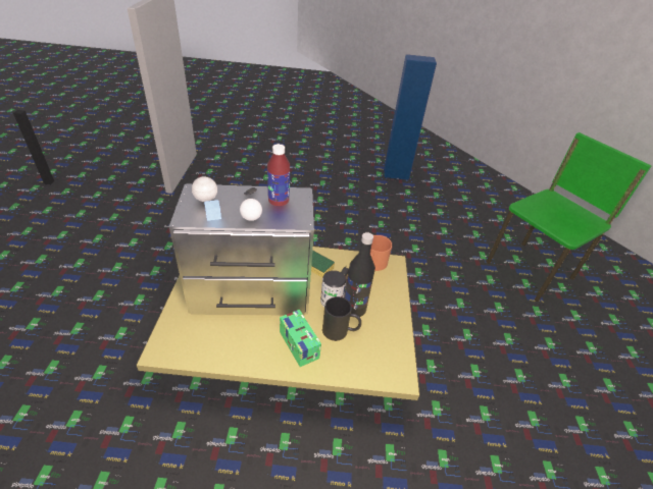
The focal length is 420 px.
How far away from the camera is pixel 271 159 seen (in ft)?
3.536

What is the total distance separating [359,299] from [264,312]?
0.290m

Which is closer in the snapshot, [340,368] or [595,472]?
[340,368]

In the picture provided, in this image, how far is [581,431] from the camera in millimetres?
1948

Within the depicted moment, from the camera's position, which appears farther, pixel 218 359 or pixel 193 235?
pixel 218 359

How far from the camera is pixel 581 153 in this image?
2.439 meters

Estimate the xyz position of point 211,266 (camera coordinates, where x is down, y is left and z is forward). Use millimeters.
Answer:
(59, 310, 1133)

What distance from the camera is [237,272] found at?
1.153 m

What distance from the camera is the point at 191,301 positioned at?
1.220 m

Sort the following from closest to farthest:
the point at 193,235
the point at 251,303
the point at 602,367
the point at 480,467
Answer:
1. the point at 193,235
2. the point at 251,303
3. the point at 480,467
4. the point at 602,367

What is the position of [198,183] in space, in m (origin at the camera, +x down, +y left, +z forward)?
(-0.159, 0.335, 1.096)

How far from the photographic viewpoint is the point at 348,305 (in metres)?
1.216

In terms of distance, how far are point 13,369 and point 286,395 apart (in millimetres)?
1288

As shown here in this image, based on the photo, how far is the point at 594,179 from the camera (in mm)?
2424

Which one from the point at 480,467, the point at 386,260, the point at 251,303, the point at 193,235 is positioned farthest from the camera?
the point at 480,467

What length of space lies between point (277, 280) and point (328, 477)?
1.018 metres

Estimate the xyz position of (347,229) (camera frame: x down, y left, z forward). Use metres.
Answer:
(-0.104, -0.147, 2.946)

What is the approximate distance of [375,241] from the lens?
4.924 feet

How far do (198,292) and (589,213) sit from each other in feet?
7.721

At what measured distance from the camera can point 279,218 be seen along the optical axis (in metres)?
1.110

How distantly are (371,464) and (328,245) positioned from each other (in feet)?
4.602

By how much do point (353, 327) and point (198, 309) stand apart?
18.45 inches

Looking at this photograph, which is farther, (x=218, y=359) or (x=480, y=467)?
(x=480, y=467)
